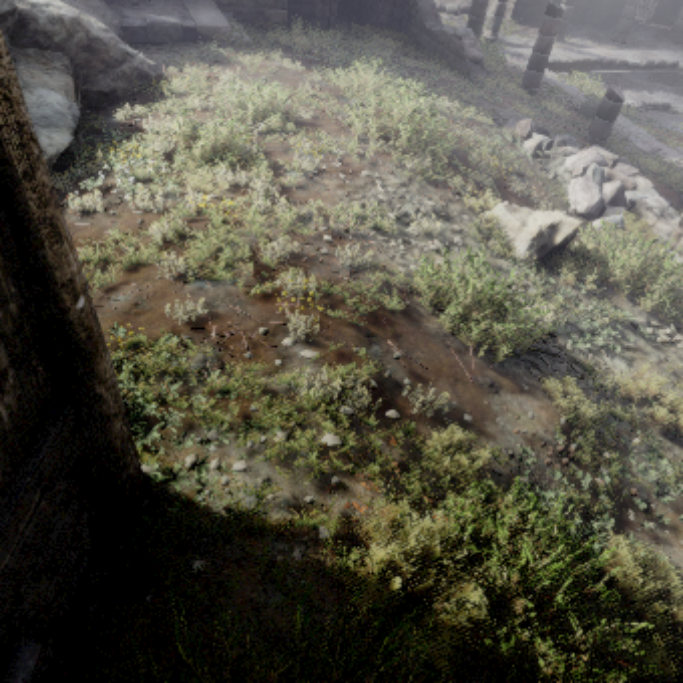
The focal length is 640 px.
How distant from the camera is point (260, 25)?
17843 mm

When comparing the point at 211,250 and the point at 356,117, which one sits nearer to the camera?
the point at 211,250

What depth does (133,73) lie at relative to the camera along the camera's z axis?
1219 cm

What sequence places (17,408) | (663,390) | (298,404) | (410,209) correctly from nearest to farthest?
(17,408) < (298,404) < (663,390) < (410,209)

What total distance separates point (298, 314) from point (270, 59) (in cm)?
1060

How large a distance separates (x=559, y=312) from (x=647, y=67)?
2266 centimetres

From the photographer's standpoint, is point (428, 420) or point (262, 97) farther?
point (262, 97)

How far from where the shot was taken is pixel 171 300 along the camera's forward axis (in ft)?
21.7

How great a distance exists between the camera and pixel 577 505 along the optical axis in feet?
20.5

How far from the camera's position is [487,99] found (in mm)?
16939

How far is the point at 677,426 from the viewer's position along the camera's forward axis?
7.75 meters

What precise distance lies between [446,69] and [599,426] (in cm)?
1398

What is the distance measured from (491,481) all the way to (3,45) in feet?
15.8

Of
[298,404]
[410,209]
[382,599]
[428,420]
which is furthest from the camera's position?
[410,209]

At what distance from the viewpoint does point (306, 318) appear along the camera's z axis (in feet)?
21.8

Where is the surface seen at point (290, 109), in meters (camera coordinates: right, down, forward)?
(-0.95, -4.24, 11.70)

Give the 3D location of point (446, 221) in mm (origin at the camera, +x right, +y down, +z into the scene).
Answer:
(1644, -1877, 10120)

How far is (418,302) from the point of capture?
7.59 metres

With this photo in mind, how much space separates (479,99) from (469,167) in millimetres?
5735

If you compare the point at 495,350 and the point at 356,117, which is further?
the point at 356,117

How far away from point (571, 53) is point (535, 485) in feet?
79.5

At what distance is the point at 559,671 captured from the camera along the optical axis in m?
4.35

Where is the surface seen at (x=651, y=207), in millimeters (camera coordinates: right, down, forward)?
(6359, -2746, 13356)
